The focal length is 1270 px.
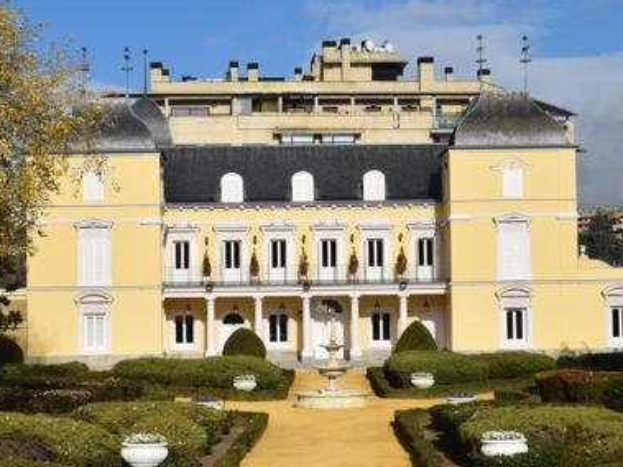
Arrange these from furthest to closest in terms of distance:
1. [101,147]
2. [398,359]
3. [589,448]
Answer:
[101,147], [398,359], [589,448]

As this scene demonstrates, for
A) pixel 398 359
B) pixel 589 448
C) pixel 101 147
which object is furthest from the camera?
pixel 101 147

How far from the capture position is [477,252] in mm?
52590

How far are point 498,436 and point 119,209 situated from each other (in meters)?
33.6

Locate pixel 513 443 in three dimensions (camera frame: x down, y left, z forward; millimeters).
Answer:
(3335, -3216, 20301)

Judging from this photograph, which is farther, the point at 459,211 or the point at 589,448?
the point at 459,211

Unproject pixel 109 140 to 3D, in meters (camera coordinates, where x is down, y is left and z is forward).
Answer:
(-3.77, 8.19, 51.44)

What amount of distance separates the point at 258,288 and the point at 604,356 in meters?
15.1

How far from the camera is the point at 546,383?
33.4m

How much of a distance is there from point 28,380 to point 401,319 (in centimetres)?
1824

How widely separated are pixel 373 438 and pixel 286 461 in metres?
4.46

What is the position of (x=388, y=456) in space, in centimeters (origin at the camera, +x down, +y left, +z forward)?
(435, -151, 2485)

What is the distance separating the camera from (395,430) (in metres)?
29.3

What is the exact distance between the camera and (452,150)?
172ft

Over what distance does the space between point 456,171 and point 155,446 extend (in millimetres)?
34151

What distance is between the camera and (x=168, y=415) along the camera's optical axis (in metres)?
24.5

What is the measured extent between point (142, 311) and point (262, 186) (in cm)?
841

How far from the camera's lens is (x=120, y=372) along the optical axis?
4369cm

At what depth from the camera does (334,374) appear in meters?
37.6

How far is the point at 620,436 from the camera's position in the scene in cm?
2159

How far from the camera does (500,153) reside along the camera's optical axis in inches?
2067

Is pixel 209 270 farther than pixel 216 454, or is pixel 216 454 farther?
pixel 209 270

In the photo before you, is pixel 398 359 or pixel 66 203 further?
pixel 66 203
